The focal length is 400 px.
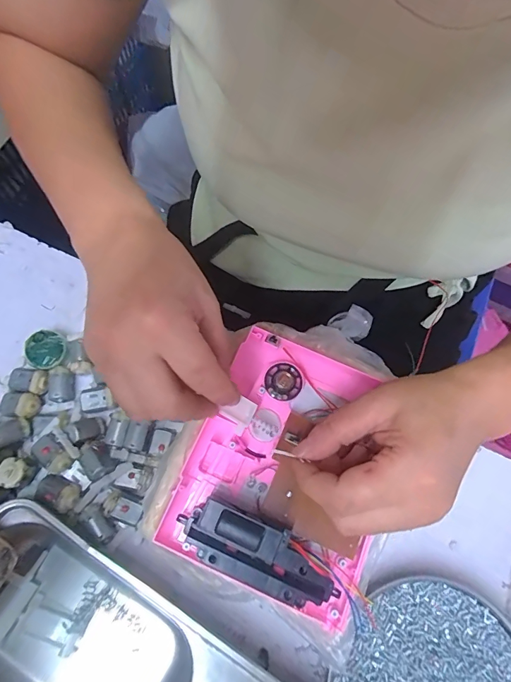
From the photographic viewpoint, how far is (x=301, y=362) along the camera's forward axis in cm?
30.3

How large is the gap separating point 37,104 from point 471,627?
18.74 inches

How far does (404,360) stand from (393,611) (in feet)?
0.729

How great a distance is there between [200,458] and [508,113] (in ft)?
0.871

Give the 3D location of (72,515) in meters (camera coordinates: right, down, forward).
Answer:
(-0.131, 0.124, 0.282)

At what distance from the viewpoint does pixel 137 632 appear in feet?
0.897

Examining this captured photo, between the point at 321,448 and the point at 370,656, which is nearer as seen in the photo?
the point at 321,448

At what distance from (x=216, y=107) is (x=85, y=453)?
0.246 meters

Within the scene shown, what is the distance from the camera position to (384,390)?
0.241 m

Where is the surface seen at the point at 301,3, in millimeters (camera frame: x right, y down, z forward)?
(20, -148, 174)

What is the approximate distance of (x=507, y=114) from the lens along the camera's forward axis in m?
0.183

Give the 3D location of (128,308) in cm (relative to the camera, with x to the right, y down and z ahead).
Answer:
(-6.5, -1.7, 20.2)

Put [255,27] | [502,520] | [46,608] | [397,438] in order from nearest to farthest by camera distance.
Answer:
[255,27]
[397,438]
[46,608]
[502,520]

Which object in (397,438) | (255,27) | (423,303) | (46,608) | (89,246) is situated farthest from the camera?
(423,303)

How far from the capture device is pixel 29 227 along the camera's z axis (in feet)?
3.132

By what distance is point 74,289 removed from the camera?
1.163ft

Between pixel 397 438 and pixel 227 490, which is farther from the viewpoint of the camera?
pixel 227 490

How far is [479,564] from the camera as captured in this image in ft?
0.991

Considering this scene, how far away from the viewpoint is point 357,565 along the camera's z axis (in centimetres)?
25.7

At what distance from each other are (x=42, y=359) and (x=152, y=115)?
669 mm

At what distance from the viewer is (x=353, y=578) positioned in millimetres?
254

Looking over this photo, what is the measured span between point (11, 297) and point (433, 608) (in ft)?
1.360

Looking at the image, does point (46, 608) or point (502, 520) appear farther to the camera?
point (502, 520)
